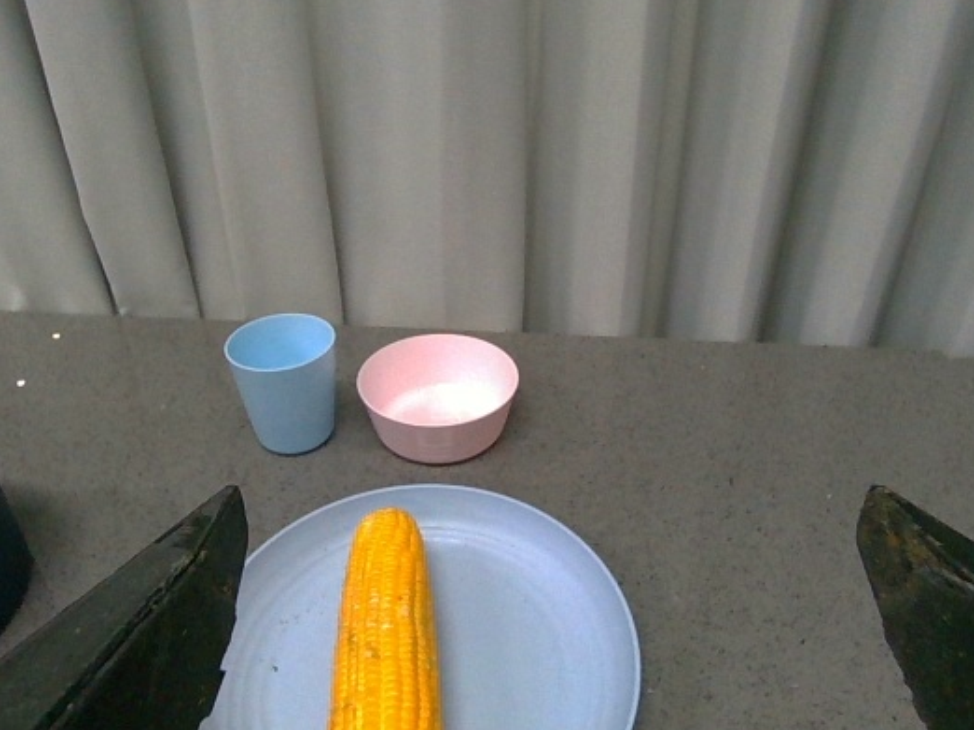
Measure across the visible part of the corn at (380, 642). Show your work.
True span ≈ 4.7 cm
Edges: (336, 642), (435, 642)
Apparent span = 435 - 336 = 99 px
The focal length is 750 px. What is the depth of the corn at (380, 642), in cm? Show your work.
Depth = focal length · true span / apparent span = 750 · 4.7 / 99 = 35.6 cm
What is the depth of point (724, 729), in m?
0.362
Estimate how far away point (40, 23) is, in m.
0.561
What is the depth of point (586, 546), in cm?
42.3
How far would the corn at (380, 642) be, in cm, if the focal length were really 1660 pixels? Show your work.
Depth = focal length · true span / apparent span = 1660 · 4.7 / 99 = 78.8 cm
